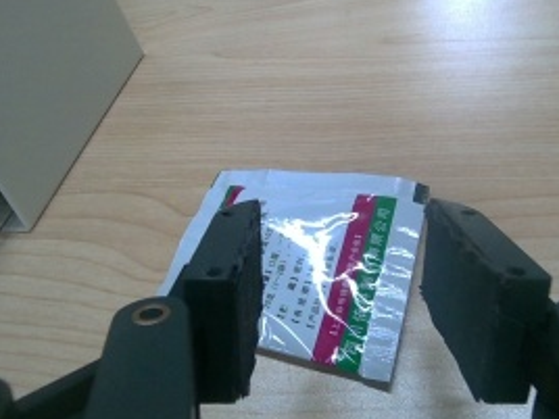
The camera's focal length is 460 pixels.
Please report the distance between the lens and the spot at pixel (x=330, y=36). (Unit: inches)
9 in

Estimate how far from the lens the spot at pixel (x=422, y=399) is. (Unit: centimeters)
12 cm

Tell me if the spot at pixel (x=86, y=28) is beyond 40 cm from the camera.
No

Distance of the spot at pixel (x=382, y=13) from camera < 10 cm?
No

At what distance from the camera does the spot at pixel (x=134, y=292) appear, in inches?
6 in

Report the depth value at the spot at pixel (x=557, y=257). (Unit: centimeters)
14 cm

